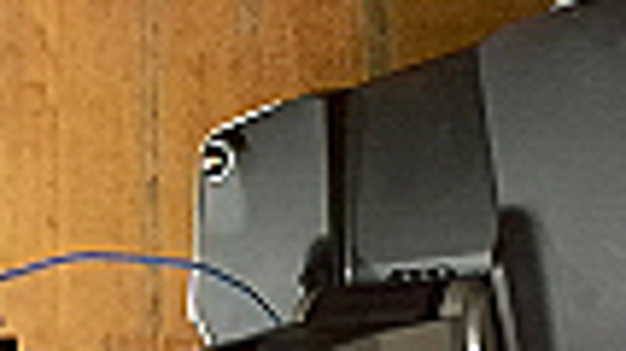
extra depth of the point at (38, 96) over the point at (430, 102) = 1017 millimeters.
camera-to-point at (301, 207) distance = 609 millimeters.
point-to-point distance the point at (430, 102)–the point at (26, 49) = 1516 millimeters.
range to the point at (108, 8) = 1408 millimeters.
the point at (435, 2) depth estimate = 835 millimeters.
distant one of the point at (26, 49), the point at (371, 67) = The point at (26, 49).
